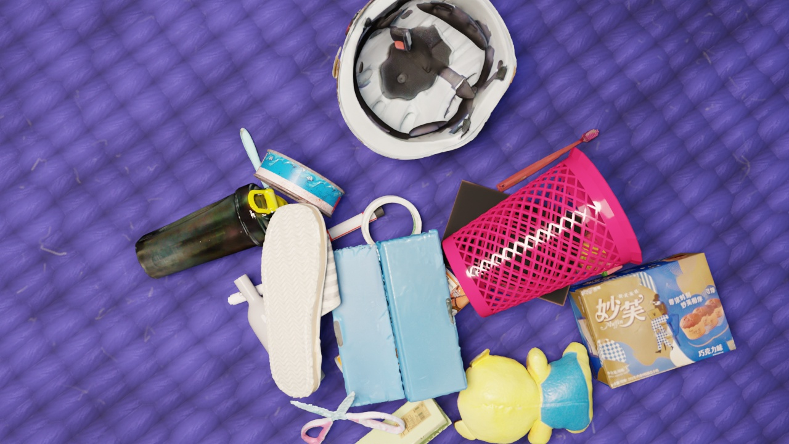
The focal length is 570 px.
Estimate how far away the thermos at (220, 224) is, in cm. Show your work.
Edges: (144, 270), (285, 200)
True span across the view ≈ 23.4 cm
Span in pixels = √((285 - 144)² + (270 - 200)²) = 157 px
Distance from the camera = focal length × true span / span in pixels = 570 × 23.4 / 157 = 85.0 cm
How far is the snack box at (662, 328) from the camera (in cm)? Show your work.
Edges: (582, 339), (718, 295)
True span across the view ≈ 22.2 cm
Span in pixels = √((718 - 582)² + (339 - 295)²) = 143 px
Distance from the camera = focal length × true span / span in pixels = 570 × 22.2 / 143 = 88.5 cm
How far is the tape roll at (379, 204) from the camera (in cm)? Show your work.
Edges: (361, 223), (422, 223)
True span across the view ≈ 9.5 cm
Span in pixels = 422 - 361 = 61 px
Distance from the camera = focal length × true span / span in pixels = 570 × 9.5 / 61 = 88.8 cm
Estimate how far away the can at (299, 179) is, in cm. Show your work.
Edges: (261, 161), (337, 204)
True span across the view ≈ 12.9 cm
Span in pixels = √((337 - 261)² + (204 - 161)²) = 87 px
Distance from the camera = focal length × true span / span in pixels = 570 × 12.9 / 87 = 84.5 cm
